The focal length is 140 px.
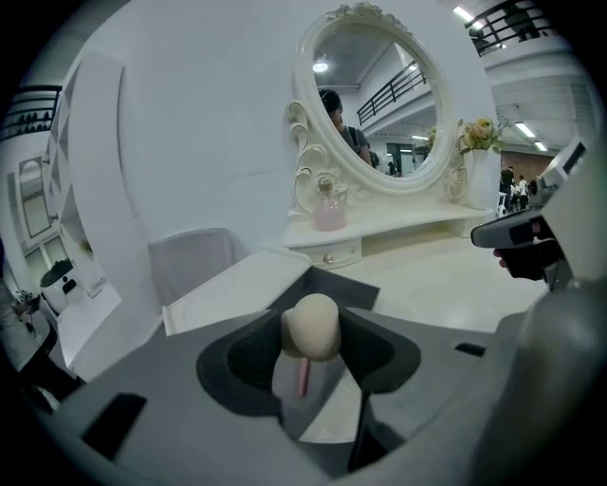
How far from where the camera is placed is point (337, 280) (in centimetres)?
22.5

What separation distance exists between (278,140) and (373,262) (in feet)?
1.358

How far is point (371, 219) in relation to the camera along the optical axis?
0.350 m

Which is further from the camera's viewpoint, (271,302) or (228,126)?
(228,126)

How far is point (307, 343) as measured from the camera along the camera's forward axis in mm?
73

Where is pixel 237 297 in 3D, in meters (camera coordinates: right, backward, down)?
(-0.103, -0.195, 0.087)

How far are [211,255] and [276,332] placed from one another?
45.4 cm

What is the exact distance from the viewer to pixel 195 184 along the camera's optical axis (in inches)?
15.15

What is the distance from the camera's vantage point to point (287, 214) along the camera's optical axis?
1.364ft

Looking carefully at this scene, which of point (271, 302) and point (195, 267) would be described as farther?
point (195, 267)

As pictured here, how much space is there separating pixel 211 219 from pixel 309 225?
1.106ft

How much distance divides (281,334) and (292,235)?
0.848 feet

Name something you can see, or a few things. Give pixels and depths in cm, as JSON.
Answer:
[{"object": "beige makeup sponge", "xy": [313, 327], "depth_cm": 7.5}]

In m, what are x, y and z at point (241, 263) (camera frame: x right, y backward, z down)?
(-0.133, -0.280, 0.049)

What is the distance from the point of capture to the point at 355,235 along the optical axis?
294 millimetres

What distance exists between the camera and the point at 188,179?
14.82 inches

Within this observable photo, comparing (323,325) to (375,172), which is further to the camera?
(375,172)

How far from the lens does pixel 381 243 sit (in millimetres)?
402
